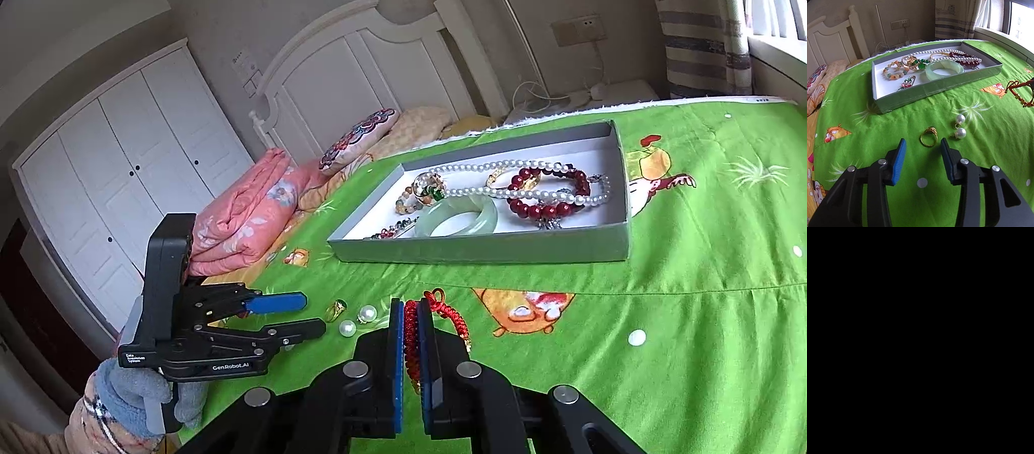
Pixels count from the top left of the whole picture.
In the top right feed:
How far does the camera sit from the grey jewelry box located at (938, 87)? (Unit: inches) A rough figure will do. About 7 in from the camera.
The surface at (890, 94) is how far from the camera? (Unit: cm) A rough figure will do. The surface at (890, 94) sits about 14 cm away.
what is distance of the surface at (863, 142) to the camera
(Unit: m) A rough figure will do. Roughly 0.14 m from the viewpoint.
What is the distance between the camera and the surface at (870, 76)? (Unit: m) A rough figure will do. Roughly 0.24 m from the viewpoint.
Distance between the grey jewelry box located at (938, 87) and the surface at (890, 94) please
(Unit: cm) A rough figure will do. That's roughly 7 cm.
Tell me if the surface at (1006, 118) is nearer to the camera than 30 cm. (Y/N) Y
